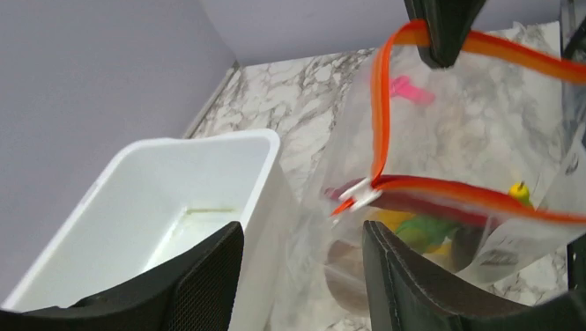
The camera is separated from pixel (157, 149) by 60.9 cm.
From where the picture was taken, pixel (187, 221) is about 67.9 cm away.
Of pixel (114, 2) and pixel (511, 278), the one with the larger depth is pixel (114, 2).
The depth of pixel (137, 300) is 7.4 cm.
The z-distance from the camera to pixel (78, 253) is 55.4 cm.
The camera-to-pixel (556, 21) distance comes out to 62.6 cm.
